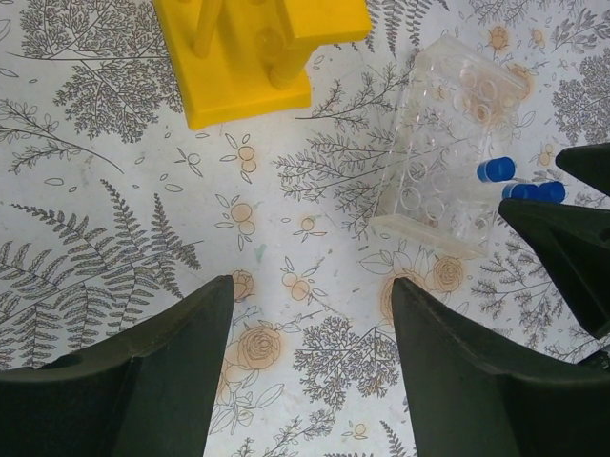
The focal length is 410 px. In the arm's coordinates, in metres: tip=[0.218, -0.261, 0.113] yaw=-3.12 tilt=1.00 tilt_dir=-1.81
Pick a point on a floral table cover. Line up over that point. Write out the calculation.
Floral table cover: pixel (91, 207)
Spot straight below the gripper: (249, 276)
Offset right in the picture ≈ -0.087 m
Offset up in the picture ≈ 0.037 m
Picture right, in the arm's axes = (cos(yaw), sin(yaw)) = (cos(-3.12), sin(-3.12)) = (-1.000, -0.022)
Picture up, in the arm's axes = (-sin(yaw), cos(yaw)) = (0.022, -1.000)
Move = offset right × picture right + offset up × picture up = -0.087 × (-1.000, -0.022) + 0.037 × (0.022, -1.000) = (0.088, -0.035) m
New position = tip + move = (0.218, -0.261) + (0.088, -0.035) = (0.306, -0.296) m
Length of the move = √(0.088² + (-0.035)²) = 0.095 m
Already lined up (within 0.02 m)? 0.095 ≥ 0.02, so no
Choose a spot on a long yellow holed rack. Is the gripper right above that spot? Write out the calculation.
Long yellow holed rack: pixel (242, 43)
Spot straight below the gripper: (249, 276)
Offset right in the picture ≈ -0.011 m
Offset up in the picture ≈ 0.136 m
Picture right, in the arm's axes = (cos(yaw), sin(yaw)) = (cos(-3.12), sin(-3.12)) = (-1.000, -0.022)
Picture up, in the arm's axes = (-sin(yaw), cos(yaw)) = (0.022, -1.000)
Move = offset right × picture right + offset up × picture up = -0.011 × (-1.000, -0.022) + 0.136 × (0.022, -1.000) = (0.014, -0.136) m
New position = tip + move = (0.218, -0.261) + (0.014, -0.136) = (0.232, -0.397) m
Length of the move = √(0.014² + (-0.136)²) = 0.137 m
Lined up (within 0.02 m)? 0.137 ≥ 0.02, so no
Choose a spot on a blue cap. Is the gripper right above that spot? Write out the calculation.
Blue cap: pixel (498, 168)
Spot straight below the gripper: (249, 276)
Offset right in the picture ≈ 0.108 m
Offset up in the picture ≈ 0.057 m
Picture right, in the arm's axes = (cos(yaw), sin(yaw)) = (cos(-3.12), sin(-3.12)) = (-1.000, -0.022)
Picture up, in the arm's axes = (-sin(yaw), cos(yaw)) = (0.022, -1.000)
Move = offset right × picture right + offset up × picture up = 0.108 × (-1.000, -0.022) + 0.057 × (0.022, -1.000) = (-0.107, -0.059) m
New position = tip + move = (0.218, -0.261) + (-0.107, -0.059) = (0.111, -0.320) m
Length of the move = √((-0.107)² + (-0.059)²) = 0.122 m
Lined up (within 0.02 m)? 0.122 ≥ 0.02, so no
